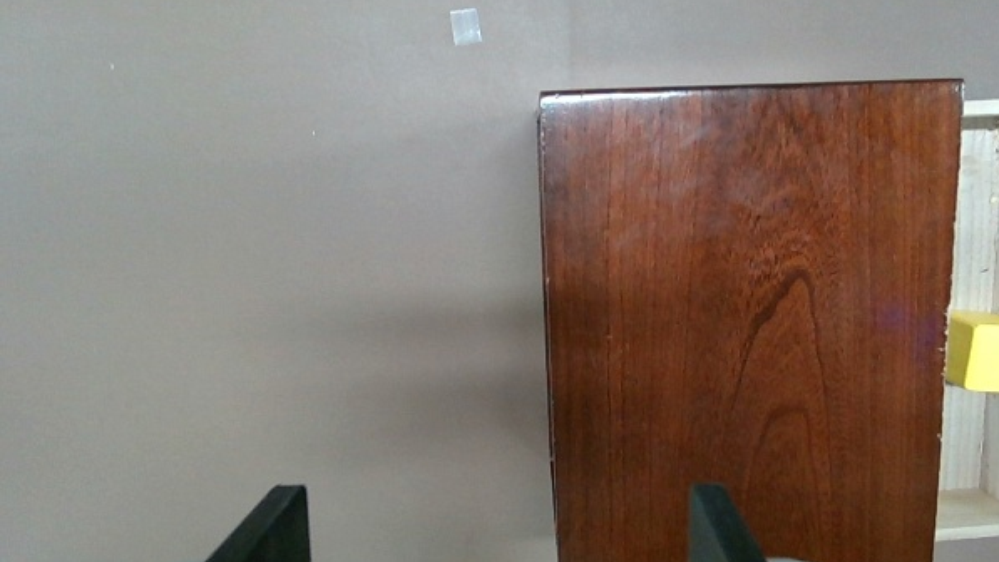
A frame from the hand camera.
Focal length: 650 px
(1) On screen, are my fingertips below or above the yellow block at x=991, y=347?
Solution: Below.
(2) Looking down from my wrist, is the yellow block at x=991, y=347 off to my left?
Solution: No
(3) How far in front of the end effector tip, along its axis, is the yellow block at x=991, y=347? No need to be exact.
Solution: Approximately 29 centimeters.
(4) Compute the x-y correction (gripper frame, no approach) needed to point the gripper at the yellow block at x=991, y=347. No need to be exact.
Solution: 33 centimeters to the right, 3 centimeters down.
